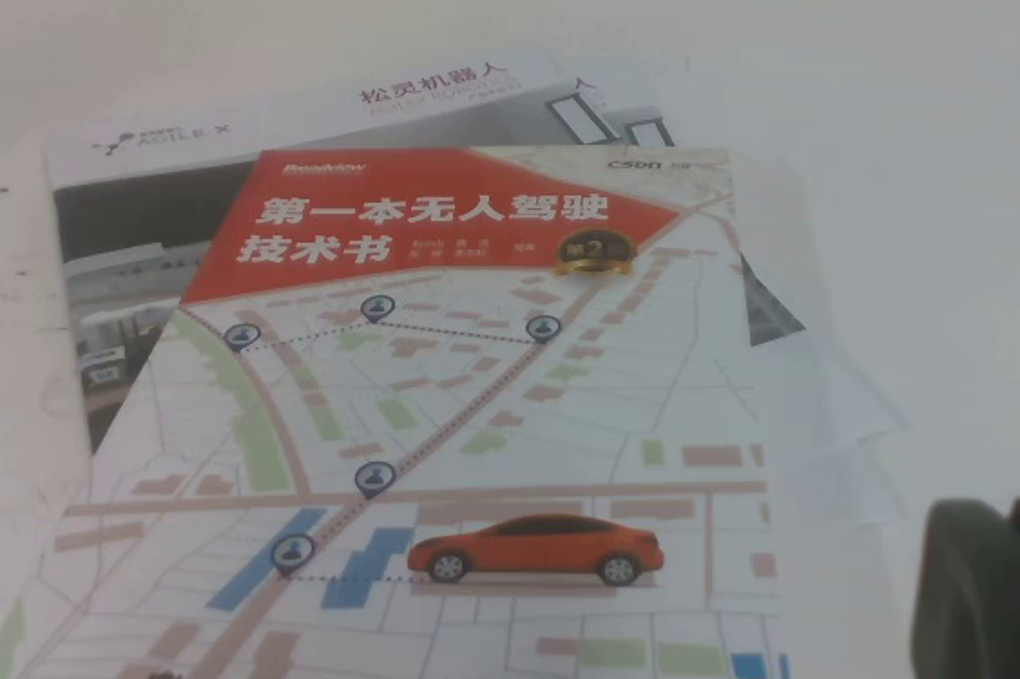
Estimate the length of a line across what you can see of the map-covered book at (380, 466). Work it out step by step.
Physical size ≈ 17.7 cm
Edge pixels: (89, 482), (762, 447)
Size in the image = sqrt((762 - 89)^2 + (482 - 447)^2) = 674 px
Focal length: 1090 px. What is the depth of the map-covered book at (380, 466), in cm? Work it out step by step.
Depth = focal length * physical size / size in the image = 1090 * 17.7 / 674 = 28.6 cm
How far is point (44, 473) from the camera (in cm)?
31.7
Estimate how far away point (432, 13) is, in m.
0.557
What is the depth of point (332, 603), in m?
0.256
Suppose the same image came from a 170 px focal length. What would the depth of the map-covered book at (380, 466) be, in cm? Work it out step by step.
Depth = focal length * physical size / size in the image = 170 * 17.7 / 674 = 4.5 cm
